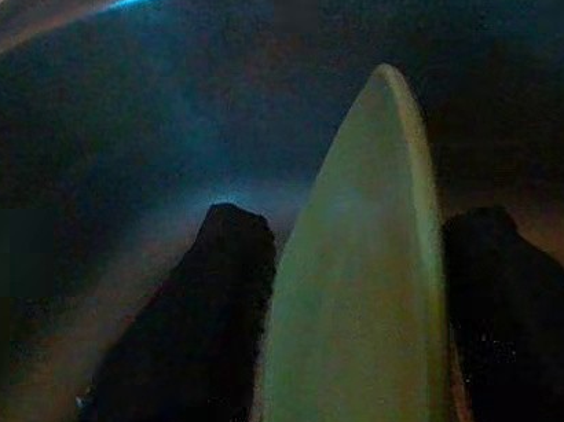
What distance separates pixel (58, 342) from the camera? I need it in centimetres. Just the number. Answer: 34.7
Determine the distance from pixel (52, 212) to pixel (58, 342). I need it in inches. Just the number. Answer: 3.1
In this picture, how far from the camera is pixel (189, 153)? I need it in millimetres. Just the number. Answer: 369
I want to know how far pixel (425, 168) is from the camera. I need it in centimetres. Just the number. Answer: 9.2
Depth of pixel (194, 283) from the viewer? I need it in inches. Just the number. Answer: 3.0
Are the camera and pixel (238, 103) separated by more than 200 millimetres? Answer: Yes
